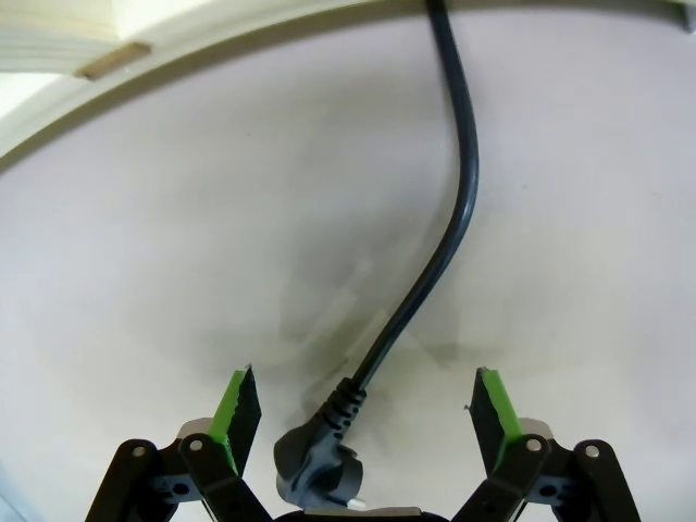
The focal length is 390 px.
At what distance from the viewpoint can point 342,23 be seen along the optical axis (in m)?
0.120

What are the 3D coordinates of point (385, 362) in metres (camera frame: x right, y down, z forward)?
(0.016, 0.039, 0.163)

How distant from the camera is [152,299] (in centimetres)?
16.3

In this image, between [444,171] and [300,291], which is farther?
[300,291]

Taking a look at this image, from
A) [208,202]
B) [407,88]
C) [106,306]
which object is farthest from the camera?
[106,306]

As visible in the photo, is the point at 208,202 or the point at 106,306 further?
the point at 106,306

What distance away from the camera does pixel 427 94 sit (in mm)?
126

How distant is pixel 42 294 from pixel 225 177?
134mm

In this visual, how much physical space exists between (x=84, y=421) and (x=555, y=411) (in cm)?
27.5

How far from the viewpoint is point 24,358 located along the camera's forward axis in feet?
0.626

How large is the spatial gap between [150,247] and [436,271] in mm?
119

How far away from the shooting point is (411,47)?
12.1 centimetres

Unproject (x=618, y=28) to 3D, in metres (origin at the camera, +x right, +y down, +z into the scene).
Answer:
(0.106, -0.095, 0.107)

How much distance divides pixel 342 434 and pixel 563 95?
0.158 metres

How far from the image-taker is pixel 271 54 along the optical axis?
0.412 ft

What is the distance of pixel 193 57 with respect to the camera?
12.7 centimetres

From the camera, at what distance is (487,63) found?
12.0cm

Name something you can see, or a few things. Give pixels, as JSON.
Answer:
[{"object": "cable", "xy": [463, 184]}]
